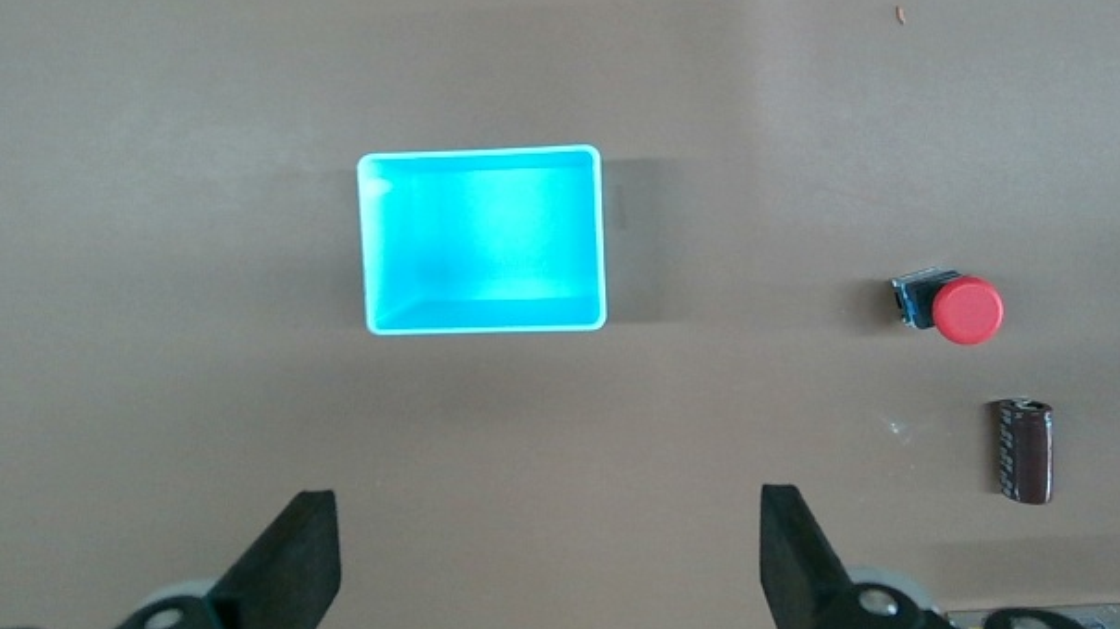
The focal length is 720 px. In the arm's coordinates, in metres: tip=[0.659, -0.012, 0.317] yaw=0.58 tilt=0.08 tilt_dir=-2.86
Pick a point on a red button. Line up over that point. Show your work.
Red button: at (963, 313)
Going straight down, the gripper lands at: (619, 292)
Error right in the image ≈ 0.200 m
Error up in the image ≈ -0.003 m
Image right, in the arm's axes = (cos(yaw), sin(yaw)) = (cos(0.58), sin(0.58)) = (0.836, 0.548)
Image up, in the arm's axes = (-sin(yaw), cos(yaw)) = (-0.548, 0.836)
Move = error right · image right + error up · image up = 0.200 · (0.836, 0.548) + (-0.003) · (-0.548, 0.836) = (0.169, 0.107) m
New position = tip + move = (0.659, -0.012) + (0.169, 0.107) = (0.828, 0.095) m
Distance to move = √(0.169² + 0.107²) = 0.200 m
Already lined up (within 0.02 m)? 0.200 ≥ 0.02, so no
